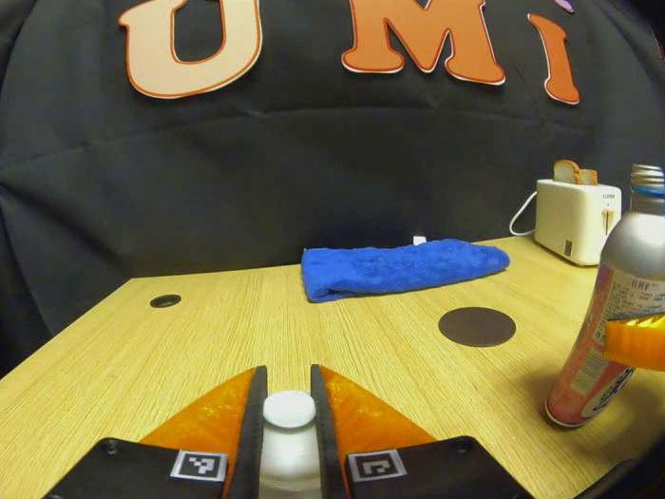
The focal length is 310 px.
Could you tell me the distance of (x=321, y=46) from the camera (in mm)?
437

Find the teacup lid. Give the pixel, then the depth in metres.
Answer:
(289, 411), 0.103 metres

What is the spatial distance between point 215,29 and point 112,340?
2.080ft

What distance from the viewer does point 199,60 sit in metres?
0.420

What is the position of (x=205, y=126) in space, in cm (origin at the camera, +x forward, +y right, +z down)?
(47.1, -22.0, -25.3)

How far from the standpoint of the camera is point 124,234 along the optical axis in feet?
1.677

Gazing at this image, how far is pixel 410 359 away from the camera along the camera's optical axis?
0.284 meters

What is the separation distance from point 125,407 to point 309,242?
458 millimetres

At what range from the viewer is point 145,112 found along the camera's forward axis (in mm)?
437

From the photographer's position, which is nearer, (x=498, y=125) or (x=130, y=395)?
(x=130, y=395)

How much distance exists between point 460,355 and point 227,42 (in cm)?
65.2

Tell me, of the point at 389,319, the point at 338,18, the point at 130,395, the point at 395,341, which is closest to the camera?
the point at 130,395

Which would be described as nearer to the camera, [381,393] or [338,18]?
[381,393]

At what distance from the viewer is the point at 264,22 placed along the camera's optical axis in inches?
15.87

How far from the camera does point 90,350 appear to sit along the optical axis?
0.938 feet

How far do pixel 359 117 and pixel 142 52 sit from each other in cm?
45.8

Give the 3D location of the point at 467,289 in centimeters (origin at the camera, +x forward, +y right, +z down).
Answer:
(42.9, 20.9, 6.8)

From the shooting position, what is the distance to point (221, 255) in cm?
57.3
